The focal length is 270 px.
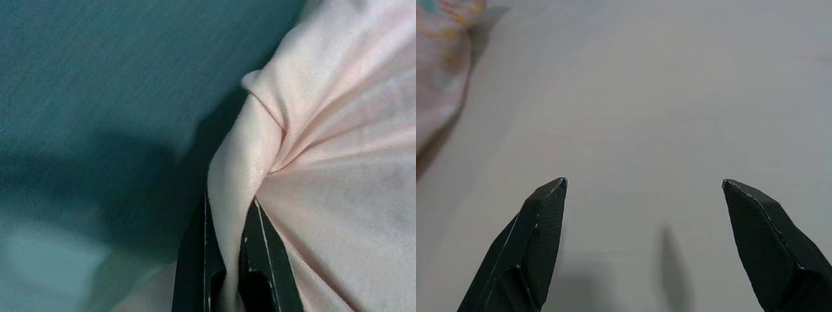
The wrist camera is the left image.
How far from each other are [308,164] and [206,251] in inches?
2.09

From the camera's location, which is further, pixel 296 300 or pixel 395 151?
pixel 395 151

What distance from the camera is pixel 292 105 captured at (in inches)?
3.29

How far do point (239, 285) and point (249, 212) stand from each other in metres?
0.019

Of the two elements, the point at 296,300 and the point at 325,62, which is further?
the point at 325,62

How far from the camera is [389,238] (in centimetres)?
9.2

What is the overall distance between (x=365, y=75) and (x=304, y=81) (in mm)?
29

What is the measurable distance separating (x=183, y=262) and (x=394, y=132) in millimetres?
90

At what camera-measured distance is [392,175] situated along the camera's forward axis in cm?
9.6

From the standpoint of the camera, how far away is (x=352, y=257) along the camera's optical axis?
3.50 inches

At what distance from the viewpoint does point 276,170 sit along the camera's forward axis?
0.325 feet

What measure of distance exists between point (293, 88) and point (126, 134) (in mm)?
70

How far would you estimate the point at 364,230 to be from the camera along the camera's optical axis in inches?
3.66

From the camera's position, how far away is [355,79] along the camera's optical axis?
0.311ft

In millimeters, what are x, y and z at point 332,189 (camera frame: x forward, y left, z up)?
(96, -45, -12)

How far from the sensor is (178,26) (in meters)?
0.121

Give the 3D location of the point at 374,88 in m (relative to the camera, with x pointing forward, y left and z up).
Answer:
(0.098, -0.062, 0.025)

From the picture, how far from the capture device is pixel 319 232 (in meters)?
0.092

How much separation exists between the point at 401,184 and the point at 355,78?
4.2 cm

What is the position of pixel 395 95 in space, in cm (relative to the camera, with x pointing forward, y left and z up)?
(9.9, -7.1, 2.3)

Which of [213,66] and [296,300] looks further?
[213,66]

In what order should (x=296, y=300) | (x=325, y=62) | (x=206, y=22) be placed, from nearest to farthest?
(x=296, y=300), (x=325, y=62), (x=206, y=22)

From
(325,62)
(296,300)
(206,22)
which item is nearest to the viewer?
(296,300)
